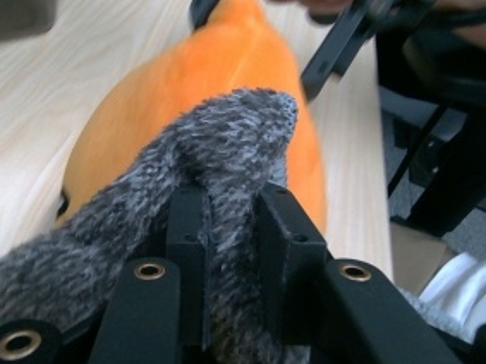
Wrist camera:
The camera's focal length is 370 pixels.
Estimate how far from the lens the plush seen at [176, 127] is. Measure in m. 0.102 m, roughly.
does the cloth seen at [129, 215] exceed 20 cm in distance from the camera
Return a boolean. False
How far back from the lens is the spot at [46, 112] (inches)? The camera is 9.4 in from the spot at [46, 112].
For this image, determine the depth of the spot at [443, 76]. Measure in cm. The camera is 33.4 cm from the spot at [443, 76].
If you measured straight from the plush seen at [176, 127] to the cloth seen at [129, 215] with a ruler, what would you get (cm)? The distance is about 2.8 cm.
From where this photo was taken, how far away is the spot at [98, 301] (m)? That's 0.080 m.
